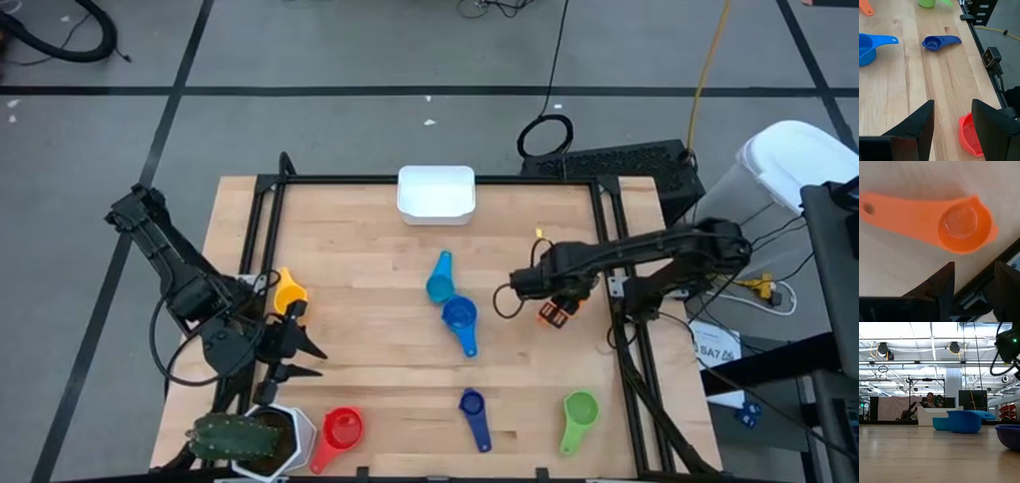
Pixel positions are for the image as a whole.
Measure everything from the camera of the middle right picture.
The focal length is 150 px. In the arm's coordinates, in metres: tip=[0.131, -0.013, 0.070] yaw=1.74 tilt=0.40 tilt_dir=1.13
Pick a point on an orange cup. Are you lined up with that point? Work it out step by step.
Orange cup: pixel (950, 223)
Where the gripper would land: (949, 226)
Error right in the image ~ 0.001 m
Error up in the image ~ 0.003 m
Image right, in the arm's axes = (cos(yaw), sin(yaw)) = (cos(1.74), sin(1.74)) = (-0.168, 0.986)
Image up, in the arm's axes = (-sin(yaw), cos(yaw)) = (-0.986, -0.168)
Move = error right * image right + error up * image up = 0.001 * (-0.168, 0.986) + 0.003 * (-0.986, -0.168) = (-0.003, 0.000) m
New position = tip + move = (0.131, -0.013) + (-0.003, 0.000) = (0.128, -0.013) m
Length of the move = sqrt((-0.003)**2 + 0.000**2) = 0.003 m
Lined up (within 0.02 m)? 0.003 < 0.02, so yes
